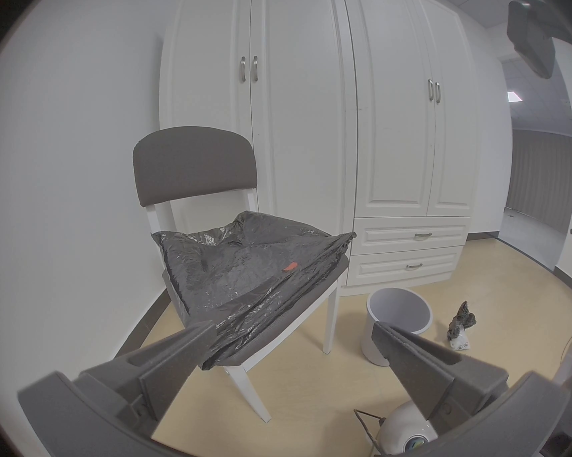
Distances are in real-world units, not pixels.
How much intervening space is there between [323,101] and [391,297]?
785 mm

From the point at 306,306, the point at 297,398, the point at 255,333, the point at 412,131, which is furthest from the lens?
the point at 412,131

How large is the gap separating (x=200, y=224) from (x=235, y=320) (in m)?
0.622

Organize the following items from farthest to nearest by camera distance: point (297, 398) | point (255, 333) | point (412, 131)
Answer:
point (412, 131), point (297, 398), point (255, 333)

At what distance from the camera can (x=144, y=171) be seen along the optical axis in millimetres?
352

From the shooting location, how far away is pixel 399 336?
64mm

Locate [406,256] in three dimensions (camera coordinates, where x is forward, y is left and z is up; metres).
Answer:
(0.774, -0.625, -0.138)

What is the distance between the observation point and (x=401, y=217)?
706 mm

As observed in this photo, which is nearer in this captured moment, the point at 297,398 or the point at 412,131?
the point at 297,398

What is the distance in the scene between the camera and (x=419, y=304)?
18.91 inches

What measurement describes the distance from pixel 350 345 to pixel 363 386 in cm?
18.1

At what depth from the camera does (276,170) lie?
0.646 metres

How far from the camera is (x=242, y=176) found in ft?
1.872

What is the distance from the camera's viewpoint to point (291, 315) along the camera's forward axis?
25.8cm

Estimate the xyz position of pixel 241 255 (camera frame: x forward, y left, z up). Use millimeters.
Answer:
(358, 95, -57)

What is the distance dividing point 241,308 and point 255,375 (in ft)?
1.650

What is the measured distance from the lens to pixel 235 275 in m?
0.291

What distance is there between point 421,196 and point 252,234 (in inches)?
30.06

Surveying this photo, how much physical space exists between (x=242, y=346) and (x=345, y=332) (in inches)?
24.58

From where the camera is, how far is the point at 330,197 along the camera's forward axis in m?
0.680

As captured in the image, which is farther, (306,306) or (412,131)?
(412,131)

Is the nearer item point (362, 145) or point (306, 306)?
point (306, 306)

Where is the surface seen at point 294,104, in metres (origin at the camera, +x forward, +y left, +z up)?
(0.563, -0.026, 0.457)
